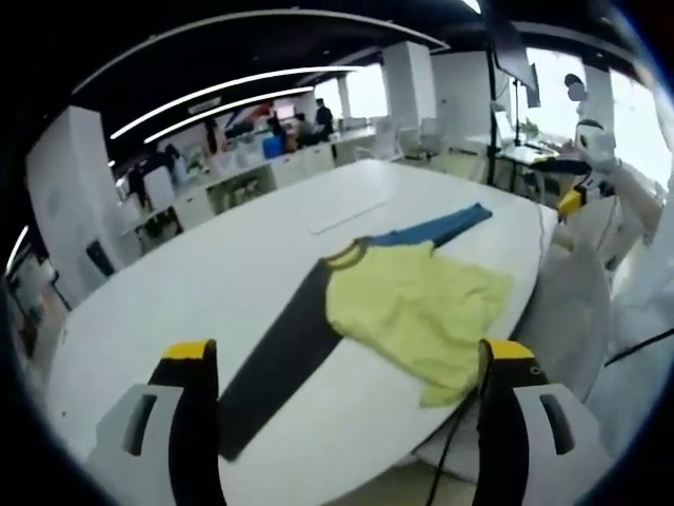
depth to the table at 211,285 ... 54 centimetres
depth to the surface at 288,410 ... 26 centimetres
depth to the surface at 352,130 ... 399 centimetres
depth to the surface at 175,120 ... 408 centimetres
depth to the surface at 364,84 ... 526 centimetres
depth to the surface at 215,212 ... 220 centimetres
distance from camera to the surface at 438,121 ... 329 centimetres
